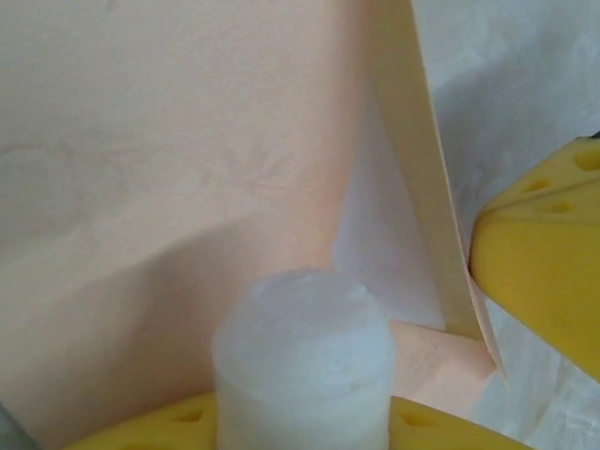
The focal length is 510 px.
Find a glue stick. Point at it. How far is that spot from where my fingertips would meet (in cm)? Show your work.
Where the fingertips would meet: pixel (302, 421), depth ~ 9.4 cm
Glue stick: pixel (302, 351), depth ~ 5.6 cm
Ahead = object depth - fingertip depth = 5.6 - 9.4 = -3.8 cm
Right of the fingertips ~ 0.0 cm
Down from the fingertips ~ -2.1 cm
Straight-line distance = sqrt(ahead**2 + right**2 + down**2) = sqrt((-3.8)**2 + 0.0**2 + (-2.1)**2) = 4.3 cm
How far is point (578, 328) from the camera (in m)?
0.083
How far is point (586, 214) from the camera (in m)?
0.081
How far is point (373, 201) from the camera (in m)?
0.120
